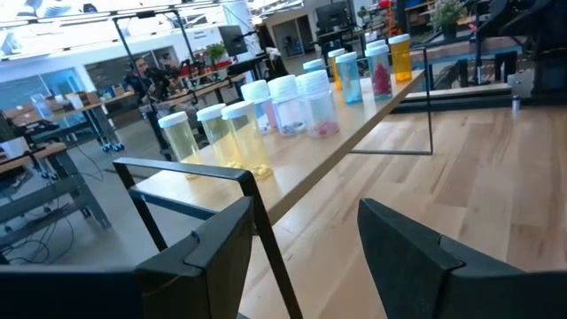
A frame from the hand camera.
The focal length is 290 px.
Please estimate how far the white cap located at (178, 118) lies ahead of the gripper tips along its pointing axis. Approximately 17.7 centimeters.
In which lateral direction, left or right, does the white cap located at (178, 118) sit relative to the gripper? Easy: left.
